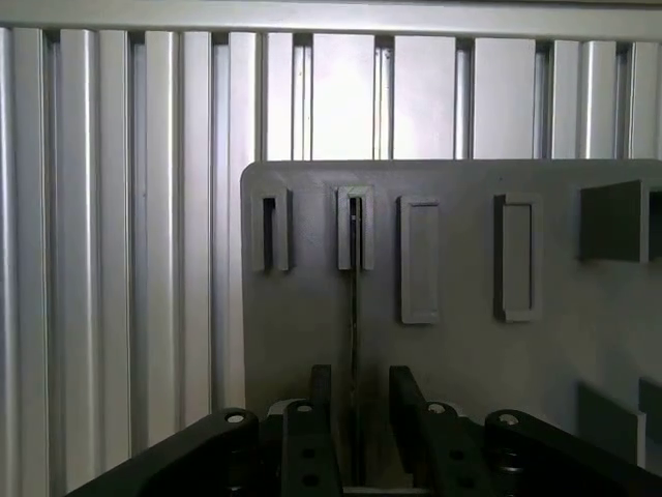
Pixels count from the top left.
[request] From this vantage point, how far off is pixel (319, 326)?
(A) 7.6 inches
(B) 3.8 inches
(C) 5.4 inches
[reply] (A)
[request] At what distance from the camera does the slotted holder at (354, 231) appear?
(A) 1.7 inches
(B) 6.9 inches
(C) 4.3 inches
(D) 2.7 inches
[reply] (B)
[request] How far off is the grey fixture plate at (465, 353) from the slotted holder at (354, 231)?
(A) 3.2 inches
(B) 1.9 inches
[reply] (A)
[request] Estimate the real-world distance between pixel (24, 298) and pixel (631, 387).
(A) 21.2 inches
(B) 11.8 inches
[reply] (B)
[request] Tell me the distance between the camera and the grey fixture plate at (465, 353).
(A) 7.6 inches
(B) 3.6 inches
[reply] (A)
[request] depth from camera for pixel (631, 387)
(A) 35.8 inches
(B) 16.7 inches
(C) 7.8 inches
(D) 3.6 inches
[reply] (C)
